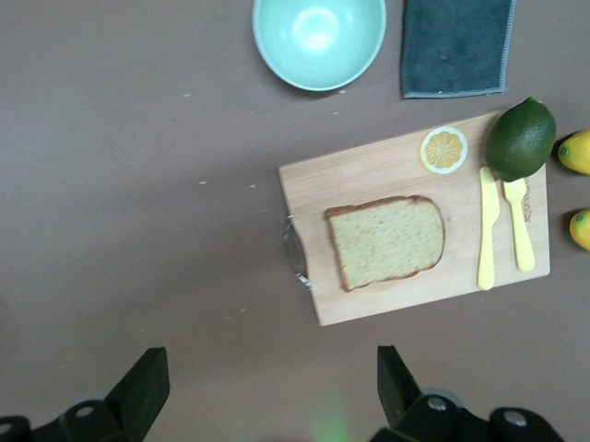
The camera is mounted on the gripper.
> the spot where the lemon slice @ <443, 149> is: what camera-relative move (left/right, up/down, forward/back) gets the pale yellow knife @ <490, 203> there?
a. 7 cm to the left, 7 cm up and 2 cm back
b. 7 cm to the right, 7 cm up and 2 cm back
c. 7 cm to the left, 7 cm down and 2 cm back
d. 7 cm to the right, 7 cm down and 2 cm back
a
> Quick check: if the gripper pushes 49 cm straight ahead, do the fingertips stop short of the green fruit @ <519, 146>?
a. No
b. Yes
a
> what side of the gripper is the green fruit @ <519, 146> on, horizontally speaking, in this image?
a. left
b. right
b
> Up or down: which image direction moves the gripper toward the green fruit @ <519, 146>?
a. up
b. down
a
